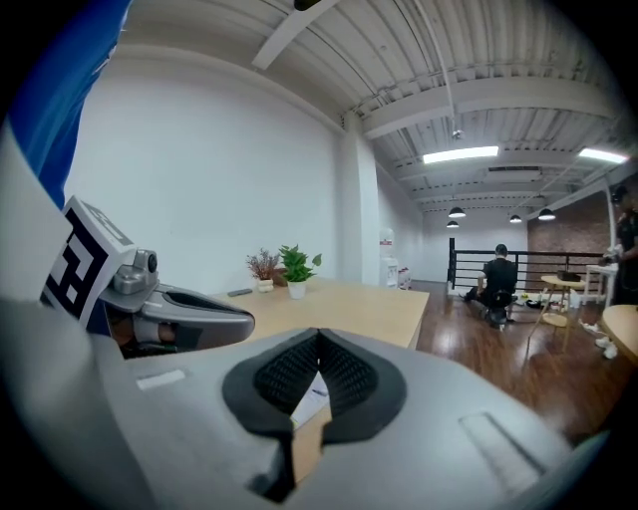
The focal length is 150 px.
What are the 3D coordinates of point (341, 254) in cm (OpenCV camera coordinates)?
(24.6, 1.0, 182.1)

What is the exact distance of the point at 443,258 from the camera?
4.33m

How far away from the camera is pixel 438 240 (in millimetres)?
4496

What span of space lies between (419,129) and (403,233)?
2.59 m

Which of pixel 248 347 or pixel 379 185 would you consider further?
pixel 379 185

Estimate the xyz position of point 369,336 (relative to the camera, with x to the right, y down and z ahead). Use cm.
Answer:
(14.8, 25.6, 41.8)

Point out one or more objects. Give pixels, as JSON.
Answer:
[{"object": "book", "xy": [311, 394]}]

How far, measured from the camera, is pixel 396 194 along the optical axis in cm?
348.7

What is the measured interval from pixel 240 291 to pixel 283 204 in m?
0.77

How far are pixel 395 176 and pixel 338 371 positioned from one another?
4.10 metres

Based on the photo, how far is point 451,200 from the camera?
13.519 ft

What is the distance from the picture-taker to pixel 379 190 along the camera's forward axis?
2.75 metres

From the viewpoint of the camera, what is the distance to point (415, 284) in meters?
3.89

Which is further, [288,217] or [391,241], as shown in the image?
[391,241]

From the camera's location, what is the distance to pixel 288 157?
4.021 ft

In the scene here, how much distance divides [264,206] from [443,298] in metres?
3.59

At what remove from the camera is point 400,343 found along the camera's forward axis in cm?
36.5

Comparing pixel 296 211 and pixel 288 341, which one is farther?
pixel 296 211
